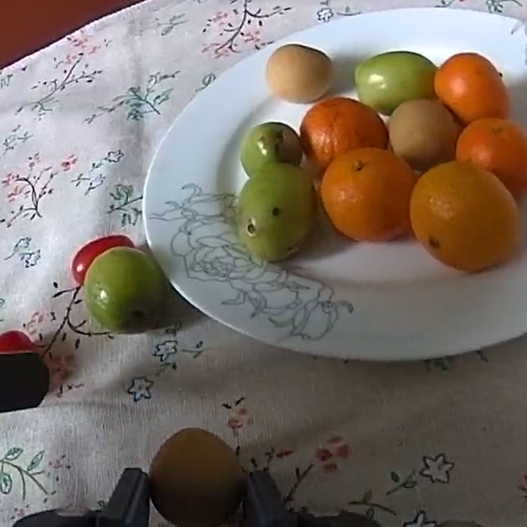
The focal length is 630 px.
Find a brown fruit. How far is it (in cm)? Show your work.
Pixel: (197, 479)
Edge pixels: (174, 525), (218, 435)
Apparent size = sqrt((218 - 174)^2 + (525 - 435)^2) = 100 px
True size: about 2.4 cm
Depth = focal length * true size / apparent size = 630 * 2.4 / 100 = 15.1 cm
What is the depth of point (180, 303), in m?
0.23
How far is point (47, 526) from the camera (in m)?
0.09
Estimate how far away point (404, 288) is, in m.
0.19
